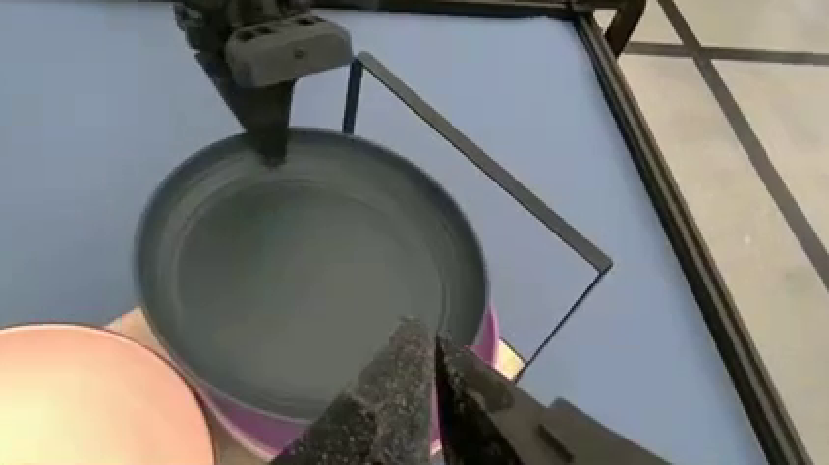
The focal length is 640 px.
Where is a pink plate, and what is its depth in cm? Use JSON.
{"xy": [36, 397], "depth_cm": 35.6}
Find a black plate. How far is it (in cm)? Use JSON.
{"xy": [307, 250], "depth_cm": 41.0}
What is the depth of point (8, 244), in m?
0.48
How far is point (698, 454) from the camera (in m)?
0.46
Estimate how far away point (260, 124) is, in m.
0.38
